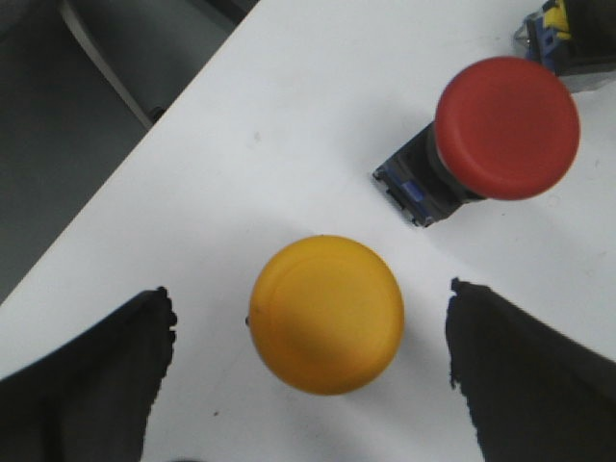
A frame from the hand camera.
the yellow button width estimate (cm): 3.8
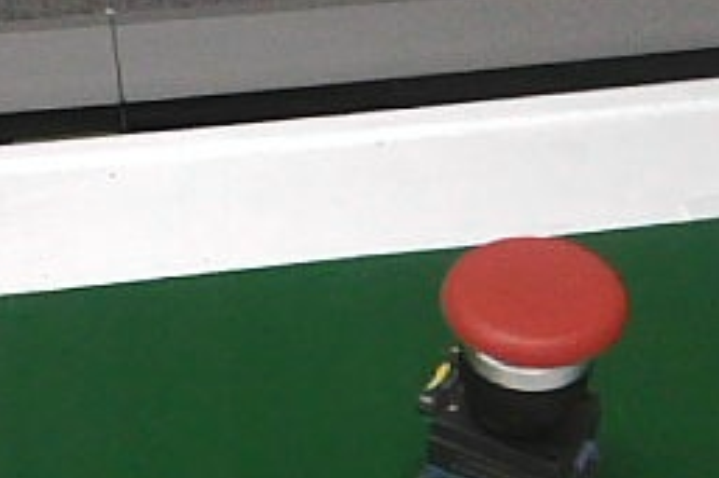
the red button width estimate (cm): 3.8
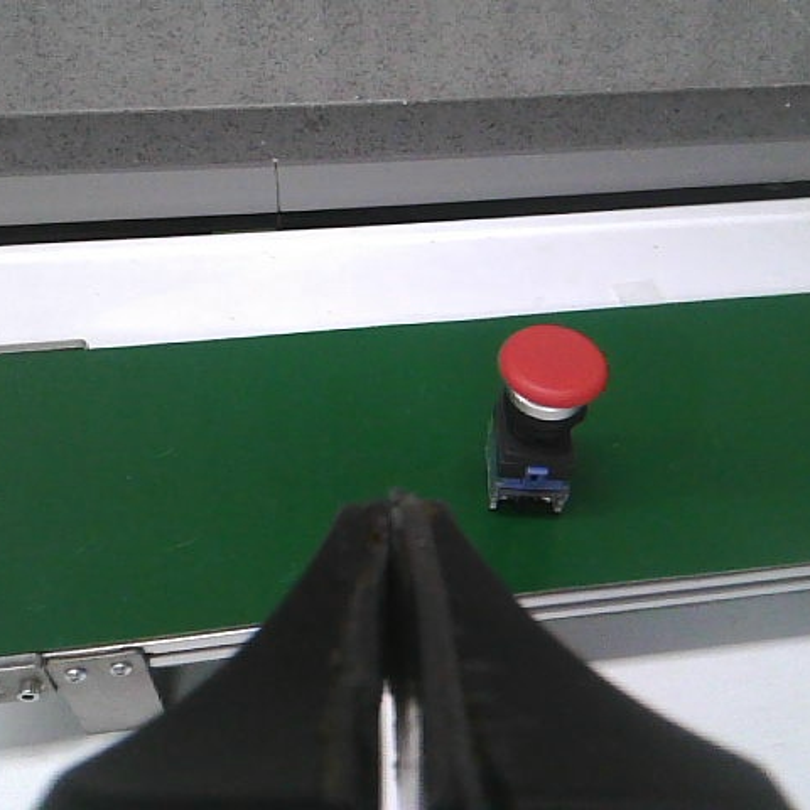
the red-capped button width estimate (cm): 3.7
